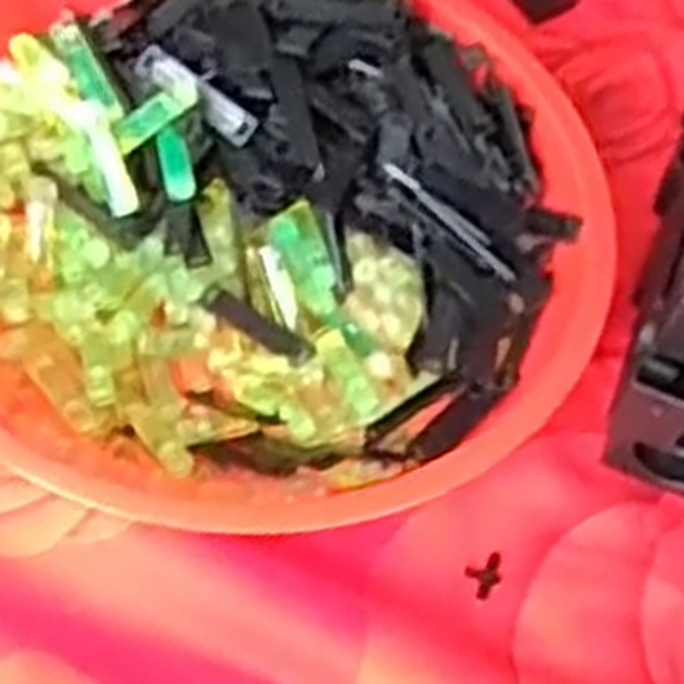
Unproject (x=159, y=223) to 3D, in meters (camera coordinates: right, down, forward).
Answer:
(-0.065, -0.042, 0.513)

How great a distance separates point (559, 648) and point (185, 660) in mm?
127

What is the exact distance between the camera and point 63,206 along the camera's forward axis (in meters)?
0.510

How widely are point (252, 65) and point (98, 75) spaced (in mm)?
55

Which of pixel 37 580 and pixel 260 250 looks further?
pixel 260 250

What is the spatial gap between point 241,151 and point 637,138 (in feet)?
0.673

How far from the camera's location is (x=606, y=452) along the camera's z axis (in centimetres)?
53.0

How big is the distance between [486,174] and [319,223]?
0.206ft

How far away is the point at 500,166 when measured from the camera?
526 mm

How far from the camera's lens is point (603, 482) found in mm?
526

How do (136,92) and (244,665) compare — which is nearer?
(244,665)

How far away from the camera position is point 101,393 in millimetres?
484

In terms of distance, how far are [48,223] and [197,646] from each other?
0.524ft

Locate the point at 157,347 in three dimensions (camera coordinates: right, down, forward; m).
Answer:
(-0.066, 0.002, 0.510)

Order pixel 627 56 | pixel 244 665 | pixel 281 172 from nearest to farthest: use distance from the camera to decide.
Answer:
pixel 244 665
pixel 281 172
pixel 627 56

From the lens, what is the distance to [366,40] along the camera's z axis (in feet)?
1.727

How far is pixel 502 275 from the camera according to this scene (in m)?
0.500

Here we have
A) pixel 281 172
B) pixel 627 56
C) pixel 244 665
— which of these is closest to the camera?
pixel 244 665

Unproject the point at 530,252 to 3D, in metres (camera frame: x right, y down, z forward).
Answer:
(0.066, -0.031, 0.516)

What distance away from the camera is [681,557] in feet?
1.681

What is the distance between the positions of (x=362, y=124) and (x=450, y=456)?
0.426 ft

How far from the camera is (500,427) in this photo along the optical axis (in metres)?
0.468

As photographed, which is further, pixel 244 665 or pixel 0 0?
pixel 0 0
